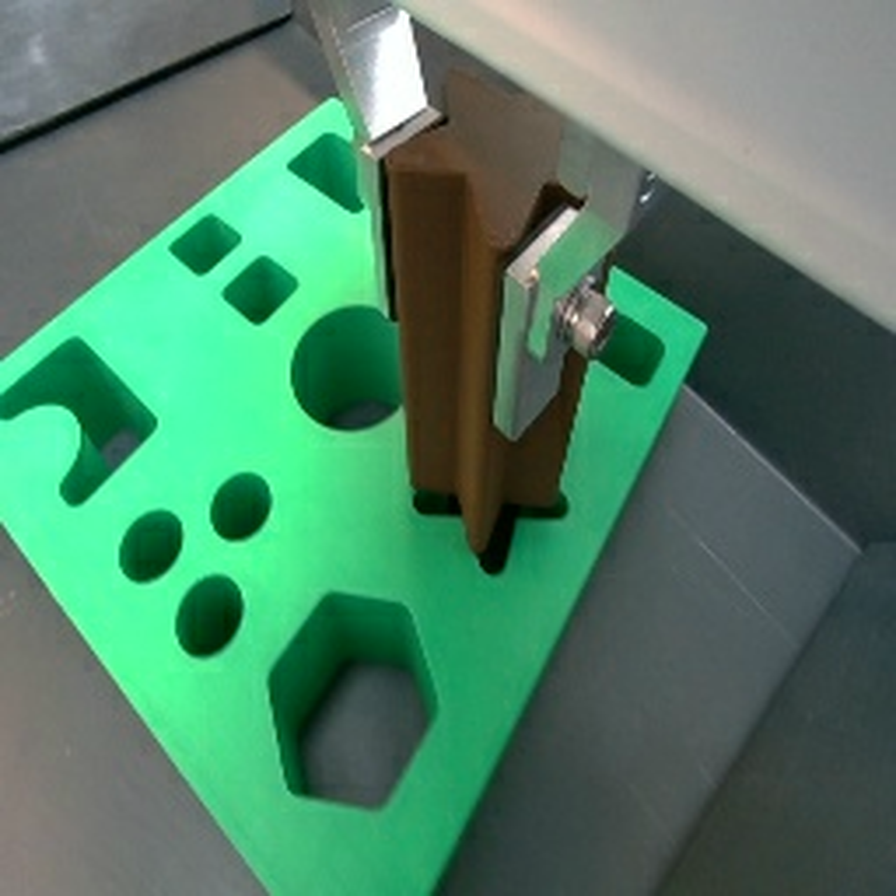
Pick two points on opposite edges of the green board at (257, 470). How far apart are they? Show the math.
Physical size ≈ 23.0 cm
Edge pixels: (37, 339), (552, 645)
Size in pixels = √((552 − 37)² + (645 − 339)²) = 599 px
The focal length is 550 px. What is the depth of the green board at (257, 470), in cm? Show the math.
Distance = focal length × physical size ÷ size in pixels = 550 × 23.0 ÷ 599 = 21.1 cm
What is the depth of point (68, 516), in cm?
19.5
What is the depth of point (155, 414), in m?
0.22
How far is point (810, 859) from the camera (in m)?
0.17
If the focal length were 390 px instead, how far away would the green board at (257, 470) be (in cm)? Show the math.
Distance = focal length × physical size ÷ size in pixels = 390 × 23.0 ÷ 599 = 15.0 cm
